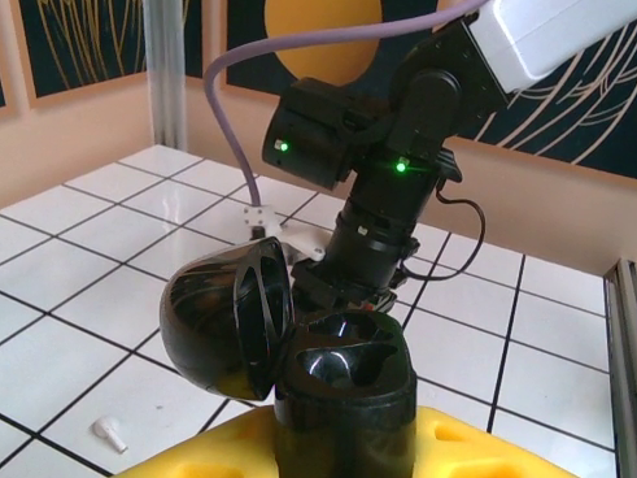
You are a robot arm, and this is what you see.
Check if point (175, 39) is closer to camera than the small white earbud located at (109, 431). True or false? false
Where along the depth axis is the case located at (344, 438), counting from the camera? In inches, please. 2.6 in
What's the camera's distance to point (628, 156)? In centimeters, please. 63.3 cm
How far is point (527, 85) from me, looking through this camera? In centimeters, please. 30.6 cm
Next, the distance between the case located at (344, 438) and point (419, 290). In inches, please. 20.4 in
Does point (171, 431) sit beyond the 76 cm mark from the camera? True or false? false
